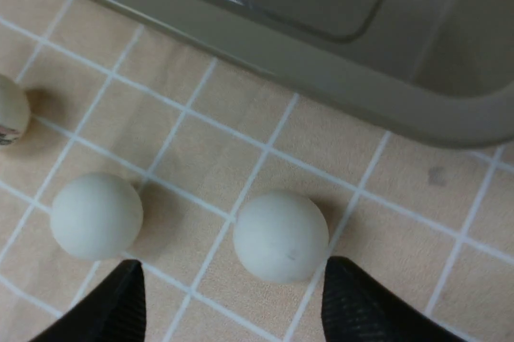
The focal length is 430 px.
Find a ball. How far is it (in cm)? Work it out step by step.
Pixel: (281, 233)
Edges: (234, 226), (326, 247)
Size in the image = sqrt((326 - 234)^2 + (247 - 226)^2) = 94 px
Actual size: about 3.8 cm
Depth = focal length * actual size / size in the image = 430 * 3.8 / 94 = 17.4 cm
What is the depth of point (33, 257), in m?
0.22
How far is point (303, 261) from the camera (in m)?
0.17
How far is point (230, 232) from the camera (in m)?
0.21
